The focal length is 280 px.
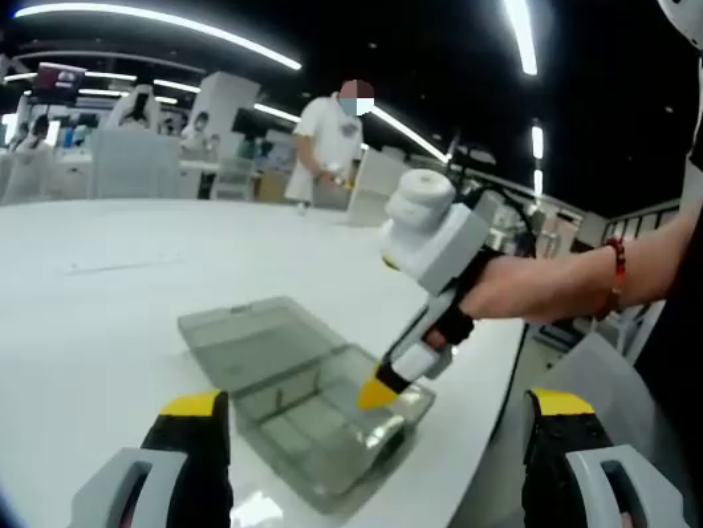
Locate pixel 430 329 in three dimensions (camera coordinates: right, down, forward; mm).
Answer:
(54, 45, 185)

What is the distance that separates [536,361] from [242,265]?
2.450 m

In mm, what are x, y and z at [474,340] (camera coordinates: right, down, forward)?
(239, 149, 501)

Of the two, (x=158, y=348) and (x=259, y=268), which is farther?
(x=259, y=268)

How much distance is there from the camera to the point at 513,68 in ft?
6.707

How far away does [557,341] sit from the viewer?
220.2 centimetres

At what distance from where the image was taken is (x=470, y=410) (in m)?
0.302

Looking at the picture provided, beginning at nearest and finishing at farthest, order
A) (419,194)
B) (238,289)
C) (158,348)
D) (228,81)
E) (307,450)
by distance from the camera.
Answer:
(419,194) → (307,450) → (158,348) → (238,289) → (228,81)

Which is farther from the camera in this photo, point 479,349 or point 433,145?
point 433,145

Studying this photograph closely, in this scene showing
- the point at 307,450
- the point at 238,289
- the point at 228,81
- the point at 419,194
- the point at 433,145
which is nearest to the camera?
the point at 419,194

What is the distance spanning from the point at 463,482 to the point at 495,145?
5.134m

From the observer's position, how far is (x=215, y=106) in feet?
12.517

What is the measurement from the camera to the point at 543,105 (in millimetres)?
2378

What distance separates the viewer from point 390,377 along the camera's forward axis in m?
0.198

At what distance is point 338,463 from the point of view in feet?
0.659

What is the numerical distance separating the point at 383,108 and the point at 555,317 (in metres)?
4.805

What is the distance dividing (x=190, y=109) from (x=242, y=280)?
510.5 centimetres

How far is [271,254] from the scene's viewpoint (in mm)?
663

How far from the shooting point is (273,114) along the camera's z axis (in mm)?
4653

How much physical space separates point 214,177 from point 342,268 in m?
2.615

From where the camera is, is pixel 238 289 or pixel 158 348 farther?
pixel 238 289

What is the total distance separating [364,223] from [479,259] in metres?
1.176

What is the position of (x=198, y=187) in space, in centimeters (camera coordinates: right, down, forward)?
(-162.0, -80.3, 257.3)
